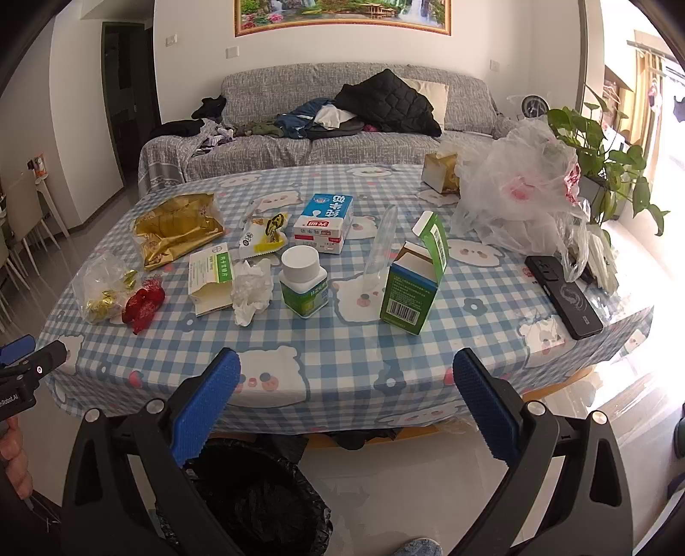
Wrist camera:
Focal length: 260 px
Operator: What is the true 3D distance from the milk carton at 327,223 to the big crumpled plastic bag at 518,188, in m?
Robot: About 0.312m.
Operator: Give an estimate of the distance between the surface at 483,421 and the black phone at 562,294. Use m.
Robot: That's roughly 0.338m.
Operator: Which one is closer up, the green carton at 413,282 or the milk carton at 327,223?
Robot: It looks like the green carton is nearer.
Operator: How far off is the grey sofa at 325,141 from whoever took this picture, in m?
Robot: It's roughly 1.090m from the lens.
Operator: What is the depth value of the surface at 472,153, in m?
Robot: Approximately 0.437m.
